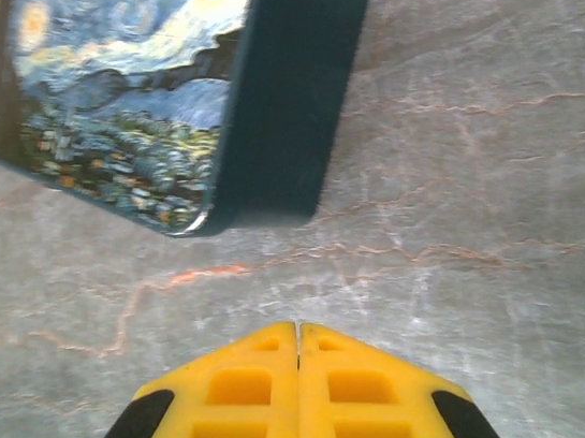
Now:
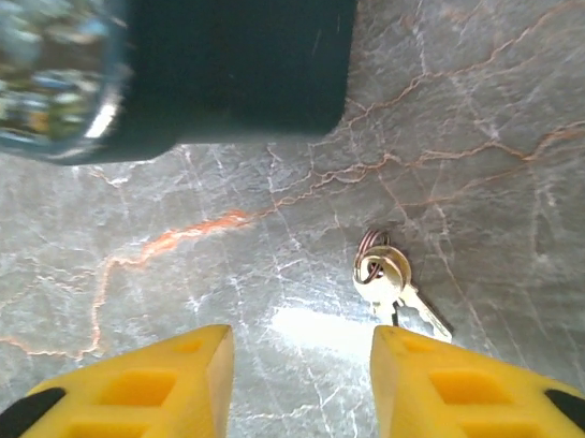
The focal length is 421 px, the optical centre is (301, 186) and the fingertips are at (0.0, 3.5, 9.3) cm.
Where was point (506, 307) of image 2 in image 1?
[394, 347]
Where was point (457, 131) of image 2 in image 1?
[378, 237]
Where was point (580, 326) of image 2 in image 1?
[432, 364]
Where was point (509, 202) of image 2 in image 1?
[401, 284]
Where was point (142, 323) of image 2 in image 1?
[158, 333]
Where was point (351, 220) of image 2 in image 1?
[311, 281]
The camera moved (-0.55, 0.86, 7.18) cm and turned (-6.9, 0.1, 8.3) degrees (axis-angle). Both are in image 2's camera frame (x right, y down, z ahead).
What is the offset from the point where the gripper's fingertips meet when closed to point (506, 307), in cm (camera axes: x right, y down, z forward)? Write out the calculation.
In image 1: (394, 347)
Lens distortion: small
Without the rotation = (394, 347) rotated by (6.9, -0.1, -8.3) degrees = (408, 277)
Parallax in x = 408 − 506 = -98 px
Pixels from centre = 408 − 301 = 107 px
Depth = (focal length × move right − pixels from centre × move ahead) / parallax = (421 × (-0.55) − 107 × 7.18) / (-98) = (-231.55 − 768.26) / (-98) = -999.81 / (-98) = 10.2 cm
Right of the camera = (x − centre x) × depth / focal length = (506 − 301) × 10.2 / 421 = 5.0 cm
Down from the camera = (y − centre y) × depth / focal length = (307 − 186) × 10.2 / 421 = 2.9 cm
From the fingertips = (right, down, depth) − fingertips = (5.0, 2.9, 10.2) − (0.0, 3.5, 9.3) = (5.0, -0.6, 0.9) cm
Between the fingers? maybe
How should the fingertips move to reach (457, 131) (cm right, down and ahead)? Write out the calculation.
In image 1: (378, 237)
Lens distortion: small
Without the rotation = (378, 237) rotated by (6.9, -0.1, -8.3) degrees = (380, 175)
Parallax in x = 380 − 457 = -77 px
Pixels from centre = 380 − 301 = 79 px
Depth = (focal length × move right − pixels from centre × move ahead) / parallax = (421 × (-0.55) − 79 × 7.18) / (-77) = (-231.55 − 567.22) / (-77) = -798.77 / (-77) = 10.4 cm
Right of the camera = (x − centre x) × depth / focal length = (457 − 301) × 10.4 / 421 = 3.9 cm
Down from the camera = (y − centre y) × depth / focal length = (131 − 186) × 10.4 / 421 = -1.4 cm
From the fingertips = (right, down, depth) − fingertips = (3.9, -1.4, 10.4) − (0.0, 3.5, 9.3) = (3.9, -4.9, 1.1) cm
Between the fingers? no
